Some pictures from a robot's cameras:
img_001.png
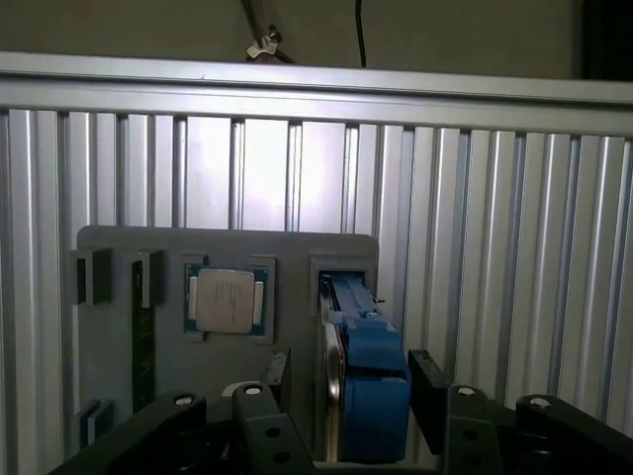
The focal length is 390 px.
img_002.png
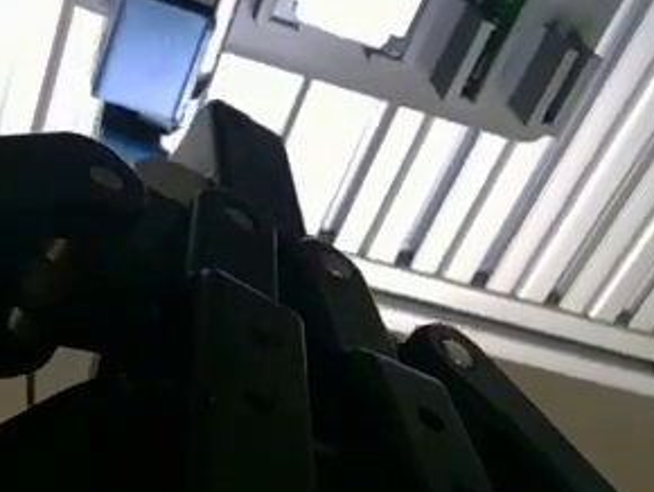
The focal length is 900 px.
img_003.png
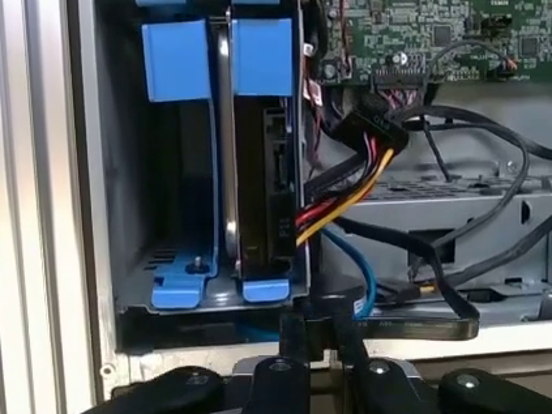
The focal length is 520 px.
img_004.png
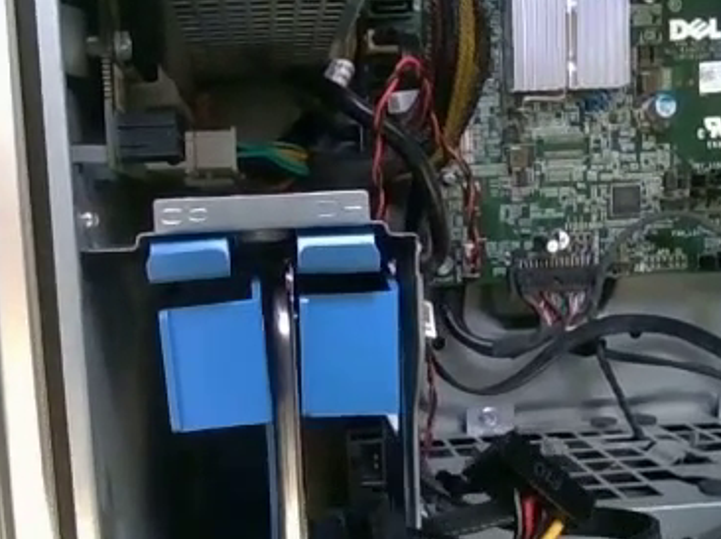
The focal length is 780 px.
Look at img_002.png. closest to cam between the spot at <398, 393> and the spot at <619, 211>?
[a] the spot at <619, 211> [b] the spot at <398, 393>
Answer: b
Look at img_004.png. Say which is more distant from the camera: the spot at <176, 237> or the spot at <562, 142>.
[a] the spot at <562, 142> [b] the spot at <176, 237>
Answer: a
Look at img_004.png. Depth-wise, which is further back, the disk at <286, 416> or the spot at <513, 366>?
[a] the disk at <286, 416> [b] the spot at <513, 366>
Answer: b
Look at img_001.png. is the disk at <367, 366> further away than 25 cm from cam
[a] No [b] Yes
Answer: a
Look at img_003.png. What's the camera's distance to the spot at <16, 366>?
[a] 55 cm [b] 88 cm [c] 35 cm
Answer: c
